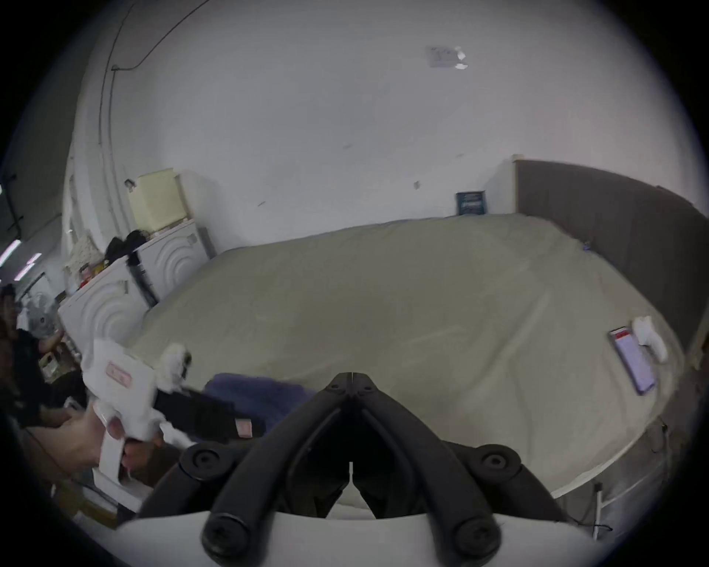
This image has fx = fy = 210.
**Looking at this photo, what's the depth of the spot at pixel column 352, row 370? (Unit: millimeters) Return JSON.**
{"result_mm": 329}

**The spot at pixel column 369, row 226 is how far from the camera? (Unit: millimeters) Return JSON.**
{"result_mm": 1107}

**Check whether the distance from the camera to the spot at pixel column 270, row 328 exceeds 200 millimetres. Return JSON.**
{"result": true}

